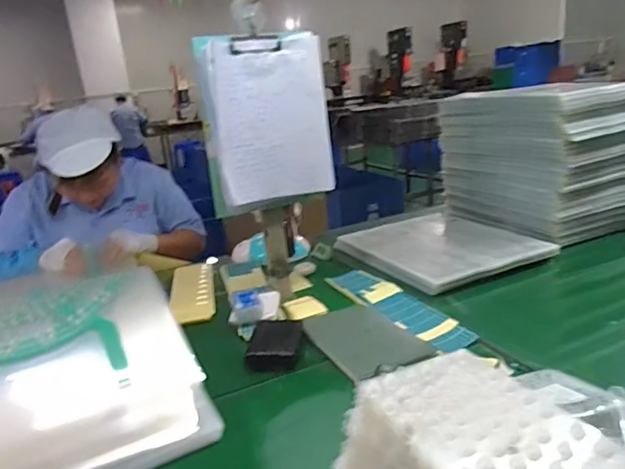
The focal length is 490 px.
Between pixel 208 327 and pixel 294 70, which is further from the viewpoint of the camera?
pixel 208 327

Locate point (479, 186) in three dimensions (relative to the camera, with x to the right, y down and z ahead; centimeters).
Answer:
(43.3, -12.5, 129.9)

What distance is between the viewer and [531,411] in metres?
0.397

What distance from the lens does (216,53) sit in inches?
31.55

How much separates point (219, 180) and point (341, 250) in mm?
428

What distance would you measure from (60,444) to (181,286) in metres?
0.718

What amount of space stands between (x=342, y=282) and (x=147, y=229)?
2.068ft

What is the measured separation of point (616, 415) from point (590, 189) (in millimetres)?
660

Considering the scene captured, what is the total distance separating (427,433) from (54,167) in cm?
106.8

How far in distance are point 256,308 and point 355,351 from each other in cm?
20.9

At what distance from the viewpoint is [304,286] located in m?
1.065

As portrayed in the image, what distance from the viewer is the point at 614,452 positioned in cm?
34.7

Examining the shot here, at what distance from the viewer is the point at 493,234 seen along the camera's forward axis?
1090 millimetres

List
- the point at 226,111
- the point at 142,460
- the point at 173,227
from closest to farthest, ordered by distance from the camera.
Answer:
the point at 142,460 → the point at 226,111 → the point at 173,227

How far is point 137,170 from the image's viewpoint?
133.4 cm

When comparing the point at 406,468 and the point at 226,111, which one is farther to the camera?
the point at 226,111

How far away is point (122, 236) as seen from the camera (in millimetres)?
1184

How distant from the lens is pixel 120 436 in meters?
0.583

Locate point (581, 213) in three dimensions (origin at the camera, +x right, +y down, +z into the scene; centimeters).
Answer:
(58.0, -4.5, 109.0)

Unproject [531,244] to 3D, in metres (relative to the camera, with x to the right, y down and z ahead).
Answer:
(0.445, 0.019, 1.027)

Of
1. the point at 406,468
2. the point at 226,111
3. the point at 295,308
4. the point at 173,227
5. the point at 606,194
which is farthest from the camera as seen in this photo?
the point at 173,227

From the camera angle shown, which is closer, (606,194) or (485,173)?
(606,194)

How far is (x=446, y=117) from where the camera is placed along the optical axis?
1.299 meters
